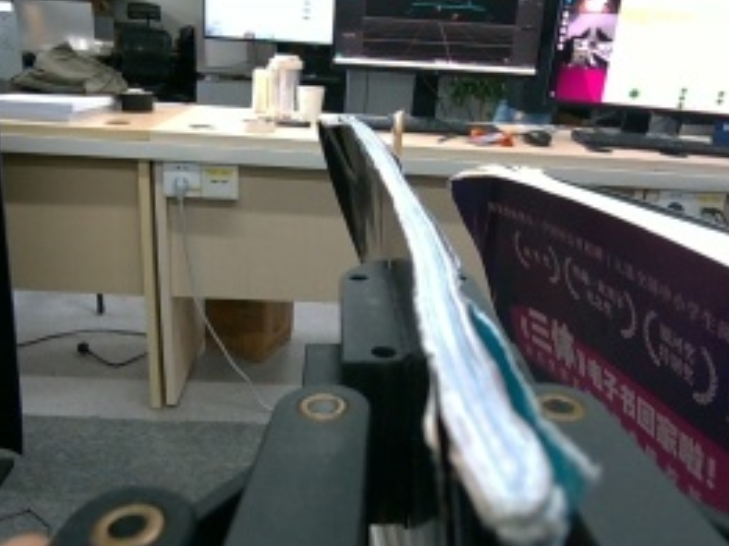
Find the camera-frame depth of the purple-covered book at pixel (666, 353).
0.142 m
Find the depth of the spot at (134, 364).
1.787 m
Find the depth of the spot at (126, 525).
0.058 m
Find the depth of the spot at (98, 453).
1.402 m
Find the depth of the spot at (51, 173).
1.330 m
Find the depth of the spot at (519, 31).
1.678 m
